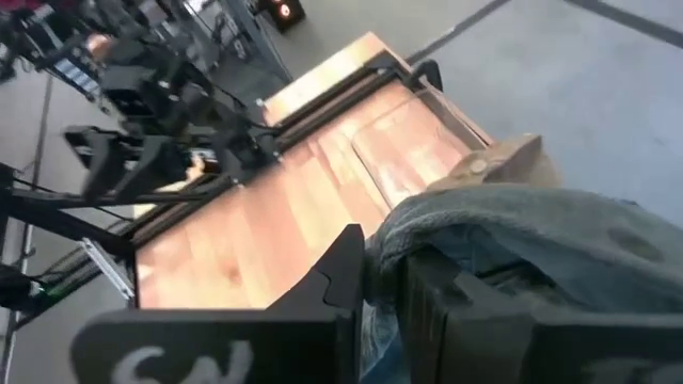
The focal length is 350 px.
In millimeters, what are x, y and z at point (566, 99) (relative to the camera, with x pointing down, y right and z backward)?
(-420, 1026, -1557)

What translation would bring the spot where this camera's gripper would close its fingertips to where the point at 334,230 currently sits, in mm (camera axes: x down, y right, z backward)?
(51, -21, -516)

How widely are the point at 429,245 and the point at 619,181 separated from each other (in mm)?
1608

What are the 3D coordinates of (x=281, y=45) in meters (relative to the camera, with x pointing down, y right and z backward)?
(-1.117, -0.449, -2.621)

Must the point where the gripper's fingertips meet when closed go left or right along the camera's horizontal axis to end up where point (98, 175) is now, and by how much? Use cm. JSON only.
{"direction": "left", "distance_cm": 25.4}

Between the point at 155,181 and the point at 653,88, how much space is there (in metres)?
1.906

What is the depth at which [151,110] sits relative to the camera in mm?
377

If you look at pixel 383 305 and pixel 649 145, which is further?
pixel 649 145

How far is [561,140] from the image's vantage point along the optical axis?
146.9cm

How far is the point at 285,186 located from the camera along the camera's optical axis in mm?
721

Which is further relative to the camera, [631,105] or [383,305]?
[631,105]

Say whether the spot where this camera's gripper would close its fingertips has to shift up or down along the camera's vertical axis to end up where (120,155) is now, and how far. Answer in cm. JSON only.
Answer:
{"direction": "up", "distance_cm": 5.9}

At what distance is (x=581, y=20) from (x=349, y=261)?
2.244m

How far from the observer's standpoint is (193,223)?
76.9 centimetres

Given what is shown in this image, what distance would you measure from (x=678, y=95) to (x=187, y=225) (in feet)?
6.167

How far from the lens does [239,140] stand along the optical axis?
0.705 m

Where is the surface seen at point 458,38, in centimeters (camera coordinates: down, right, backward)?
(-88.6, 68.2, -198.6)

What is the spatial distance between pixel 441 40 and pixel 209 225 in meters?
1.830

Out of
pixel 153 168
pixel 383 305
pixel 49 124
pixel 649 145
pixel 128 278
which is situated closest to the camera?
pixel 383 305

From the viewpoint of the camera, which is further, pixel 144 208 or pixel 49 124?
pixel 49 124

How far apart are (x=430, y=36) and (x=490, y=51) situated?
1.262ft

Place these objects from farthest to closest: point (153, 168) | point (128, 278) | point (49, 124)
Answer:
1. point (49, 124)
2. point (128, 278)
3. point (153, 168)

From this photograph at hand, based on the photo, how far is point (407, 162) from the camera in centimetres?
64.0

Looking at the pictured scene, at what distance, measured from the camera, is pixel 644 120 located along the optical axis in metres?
1.393

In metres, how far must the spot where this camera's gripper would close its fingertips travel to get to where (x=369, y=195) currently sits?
0.527

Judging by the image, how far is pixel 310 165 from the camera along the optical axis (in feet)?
2.373

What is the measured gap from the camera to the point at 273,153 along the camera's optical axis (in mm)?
752
